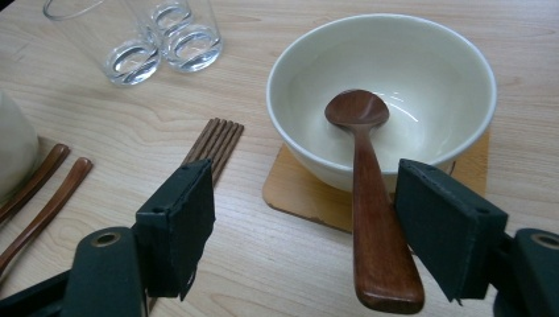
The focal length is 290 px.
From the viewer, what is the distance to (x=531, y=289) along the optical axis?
0.052 m

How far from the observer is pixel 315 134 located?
0.690 ft

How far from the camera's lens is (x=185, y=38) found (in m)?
0.273

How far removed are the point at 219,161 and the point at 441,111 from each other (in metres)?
0.163

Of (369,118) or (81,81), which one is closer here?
(369,118)

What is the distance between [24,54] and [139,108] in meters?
0.252

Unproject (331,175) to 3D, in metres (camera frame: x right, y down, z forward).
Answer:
(0.026, 0.008, 0.141)

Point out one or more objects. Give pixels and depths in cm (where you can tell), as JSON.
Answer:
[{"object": "cream ceramic bowl", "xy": [396, 73], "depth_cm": 20.2}, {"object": "dark brown wooden spoon", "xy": [369, 192]}, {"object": "thin tan square coaster", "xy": [297, 189], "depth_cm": 20.6}]

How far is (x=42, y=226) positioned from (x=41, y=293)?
226 millimetres

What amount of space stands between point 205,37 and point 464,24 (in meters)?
0.247

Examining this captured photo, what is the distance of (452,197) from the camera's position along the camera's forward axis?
0.230 ft

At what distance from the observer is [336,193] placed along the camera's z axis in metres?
0.198

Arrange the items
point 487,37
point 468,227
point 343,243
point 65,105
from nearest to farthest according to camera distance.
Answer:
point 468,227, point 343,243, point 487,37, point 65,105

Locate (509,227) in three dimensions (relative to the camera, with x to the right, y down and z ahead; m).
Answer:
(0.138, 0.041, 0.169)

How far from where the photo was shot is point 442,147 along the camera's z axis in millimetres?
173

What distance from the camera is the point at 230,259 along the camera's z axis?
0.630 ft

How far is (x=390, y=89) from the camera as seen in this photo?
20.9 centimetres

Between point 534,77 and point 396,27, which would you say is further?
point 534,77
